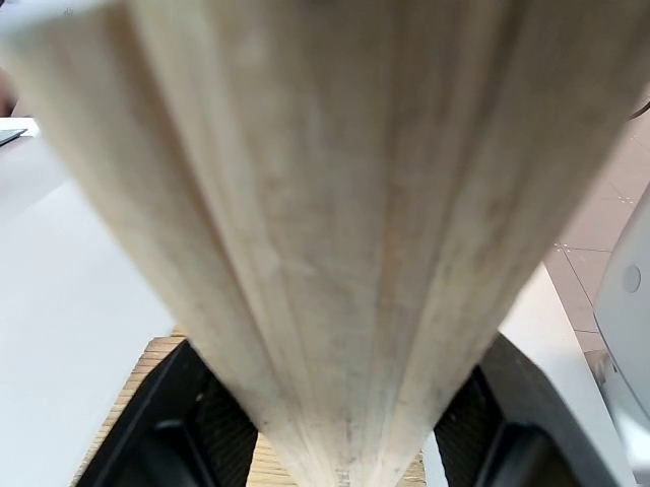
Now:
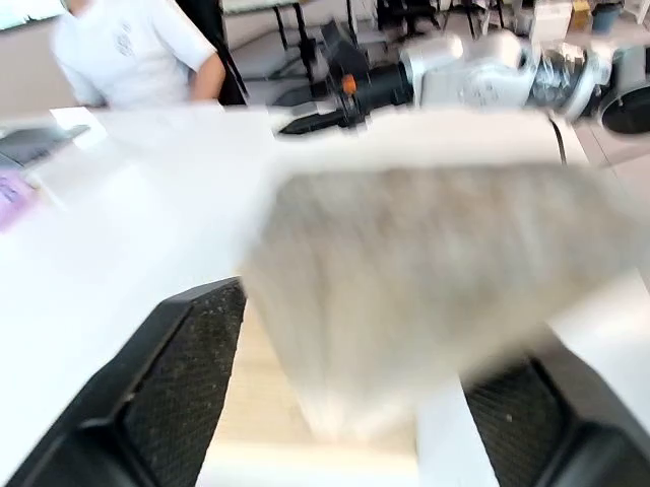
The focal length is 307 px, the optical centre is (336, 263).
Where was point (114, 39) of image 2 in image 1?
hidden
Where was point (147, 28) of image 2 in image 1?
hidden
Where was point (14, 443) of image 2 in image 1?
out of view
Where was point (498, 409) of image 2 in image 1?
on the gripper
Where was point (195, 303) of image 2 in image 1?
on the gripper
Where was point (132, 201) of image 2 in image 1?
[74, 218]
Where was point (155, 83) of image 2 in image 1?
hidden
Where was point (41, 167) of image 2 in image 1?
out of view
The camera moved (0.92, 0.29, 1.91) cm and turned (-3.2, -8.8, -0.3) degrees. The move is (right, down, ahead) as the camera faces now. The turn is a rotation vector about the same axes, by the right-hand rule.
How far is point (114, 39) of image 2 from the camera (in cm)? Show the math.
In image 1: hidden, so can't triangulate
Depth: about 96.7 cm
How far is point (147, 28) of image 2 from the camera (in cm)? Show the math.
In image 1: hidden, so can't triangulate
Depth: about 95.8 cm
